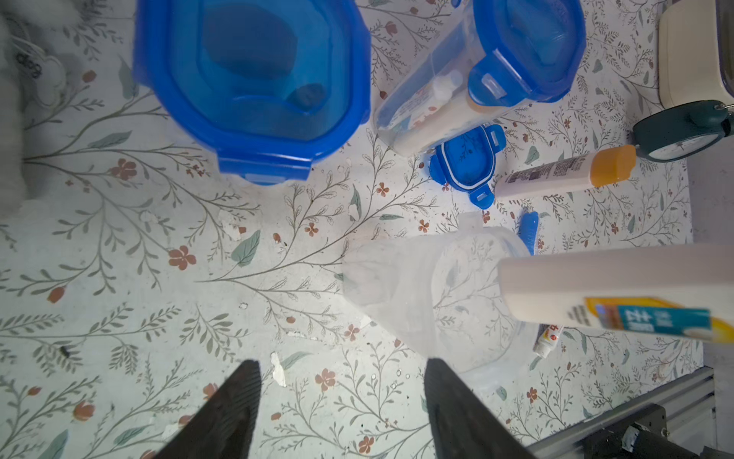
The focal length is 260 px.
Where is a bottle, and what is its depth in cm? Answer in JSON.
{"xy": [602, 168], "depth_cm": 22.9}
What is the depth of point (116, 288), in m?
0.193
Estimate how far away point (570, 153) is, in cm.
37.2
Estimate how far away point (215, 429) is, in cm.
6.3
